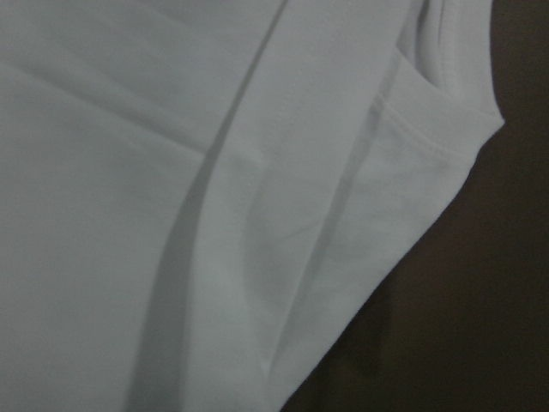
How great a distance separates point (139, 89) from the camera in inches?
5.74

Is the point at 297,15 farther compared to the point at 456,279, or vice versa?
the point at 456,279

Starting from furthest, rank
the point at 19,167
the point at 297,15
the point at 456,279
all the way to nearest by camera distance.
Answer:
the point at 456,279 > the point at 297,15 > the point at 19,167

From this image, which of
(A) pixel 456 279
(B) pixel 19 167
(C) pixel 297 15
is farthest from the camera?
(A) pixel 456 279

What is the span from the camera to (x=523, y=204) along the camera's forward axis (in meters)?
0.191

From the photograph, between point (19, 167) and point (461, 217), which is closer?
point (19, 167)

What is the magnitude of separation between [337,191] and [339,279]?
36mm

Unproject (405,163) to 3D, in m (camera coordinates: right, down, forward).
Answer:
(0.056, -0.018, 0.172)

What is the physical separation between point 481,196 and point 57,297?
0.182 meters

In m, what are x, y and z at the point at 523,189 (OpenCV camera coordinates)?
(0.120, -0.007, 0.192)

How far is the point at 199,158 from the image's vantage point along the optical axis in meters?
0.151

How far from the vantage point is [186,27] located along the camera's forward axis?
150 mm

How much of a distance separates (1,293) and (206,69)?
10.7cm

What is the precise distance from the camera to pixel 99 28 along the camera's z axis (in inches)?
5.60

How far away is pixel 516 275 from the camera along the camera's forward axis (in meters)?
0.190

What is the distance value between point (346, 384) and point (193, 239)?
88mm

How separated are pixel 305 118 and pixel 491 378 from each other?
14.9 cm

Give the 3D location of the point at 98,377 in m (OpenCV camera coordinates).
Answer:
(-0.063, 0.062, 0.141)

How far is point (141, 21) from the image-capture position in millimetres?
146

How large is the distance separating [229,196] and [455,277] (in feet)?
0.360

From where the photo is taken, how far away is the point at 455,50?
0.181 meters

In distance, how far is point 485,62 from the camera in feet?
0.606
